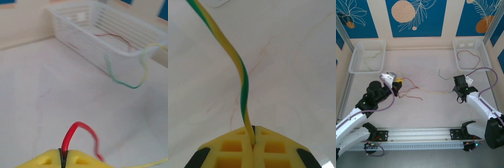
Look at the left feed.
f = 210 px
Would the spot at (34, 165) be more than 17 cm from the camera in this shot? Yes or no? No.
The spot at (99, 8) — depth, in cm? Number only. 83.2
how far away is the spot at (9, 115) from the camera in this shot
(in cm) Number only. 43.4
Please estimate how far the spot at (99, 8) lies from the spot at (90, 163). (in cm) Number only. 82.2
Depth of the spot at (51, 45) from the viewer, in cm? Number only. 70.4
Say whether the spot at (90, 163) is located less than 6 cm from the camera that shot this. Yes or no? No.
